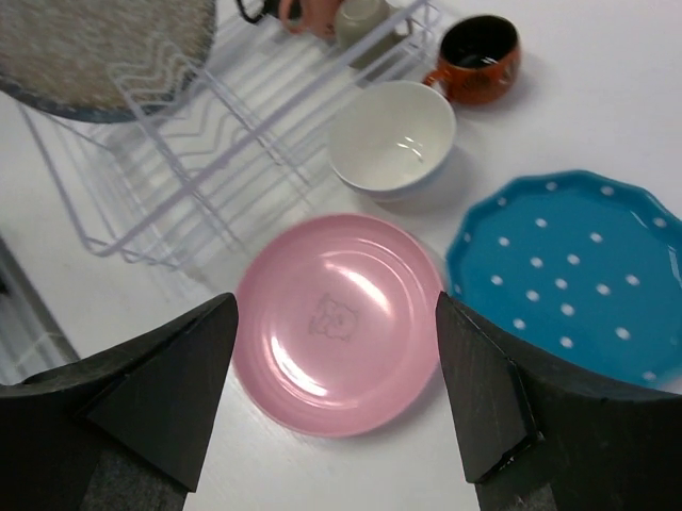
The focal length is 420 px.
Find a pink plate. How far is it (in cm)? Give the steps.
Pixel: (335, 353)
Edge pixels: (331, 435), (342, 215)
Size in pixels = sqrt((342 - 331)**2 + (435 - 215)**2) = 220 px
True size ~ 19.6 cm
Distance from the camera = focal length * true size / size in pixels = 420 * 19.6 / 220 = 37.4 cm
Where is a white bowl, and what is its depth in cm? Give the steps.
Pixel: (391, 138)
Edge pixels: (346, 184), (437, 93)
Size in pixels = sqrt((437 - 346)**2 + (184 - 93)**2) = 129 px
True size ~ 11.8 cm
Distance from the camera = focal length * true size / size in pixels = 420 * 11.8 / 129 = 38.4 cm
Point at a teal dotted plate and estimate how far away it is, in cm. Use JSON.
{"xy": [567, 258], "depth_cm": 35.1}
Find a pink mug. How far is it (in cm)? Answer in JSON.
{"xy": [318, 21], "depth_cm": 47.6}
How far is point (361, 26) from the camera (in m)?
0.421
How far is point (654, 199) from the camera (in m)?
0.336
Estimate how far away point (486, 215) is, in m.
0.378
